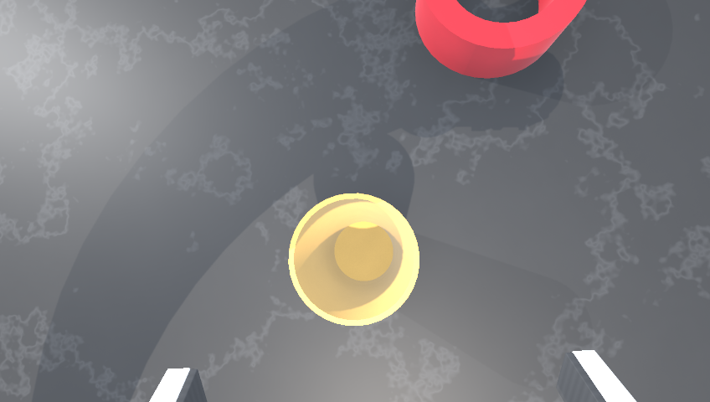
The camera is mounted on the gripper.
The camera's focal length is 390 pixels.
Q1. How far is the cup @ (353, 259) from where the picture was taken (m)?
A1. 0.288 m

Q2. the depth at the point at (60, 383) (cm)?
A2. 30.7 cm

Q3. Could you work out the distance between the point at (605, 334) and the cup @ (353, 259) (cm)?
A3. 18.5 cm

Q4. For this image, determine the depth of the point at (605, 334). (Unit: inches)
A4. 10.7 in

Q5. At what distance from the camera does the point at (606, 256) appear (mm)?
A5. 275 mm

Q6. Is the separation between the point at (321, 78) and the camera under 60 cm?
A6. Yes

